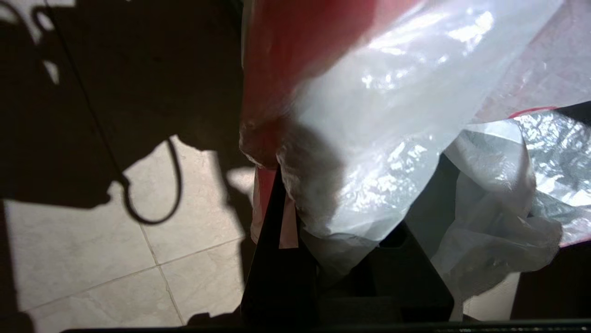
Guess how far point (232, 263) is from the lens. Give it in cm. 44.1 cm
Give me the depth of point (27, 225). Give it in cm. 32.6 cm
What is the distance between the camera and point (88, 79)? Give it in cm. 29.9 cm
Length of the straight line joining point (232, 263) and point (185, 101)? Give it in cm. 23.9 cm
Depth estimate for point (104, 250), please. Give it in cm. 36.6 cm
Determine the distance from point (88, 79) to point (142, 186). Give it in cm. 12.7 cm
